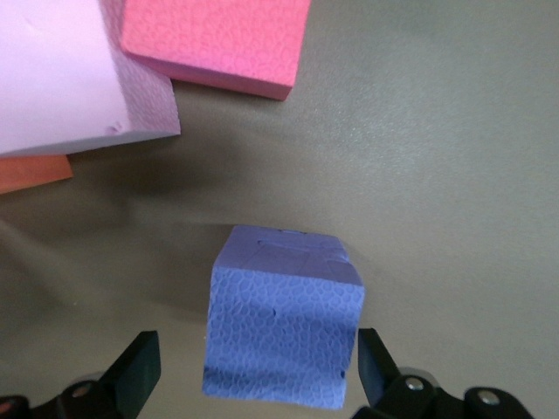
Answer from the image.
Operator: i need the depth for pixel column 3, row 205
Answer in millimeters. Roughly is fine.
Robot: Maybe 179 millimeters.
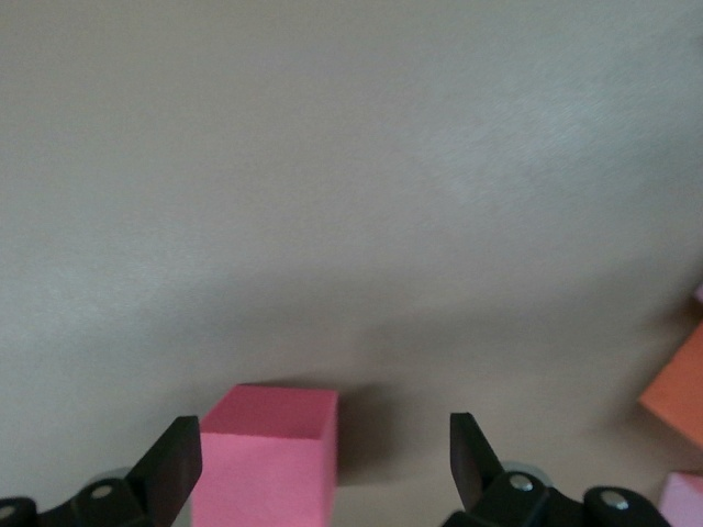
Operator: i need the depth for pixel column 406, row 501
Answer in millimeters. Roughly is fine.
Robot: Maybe 244 millimeters.
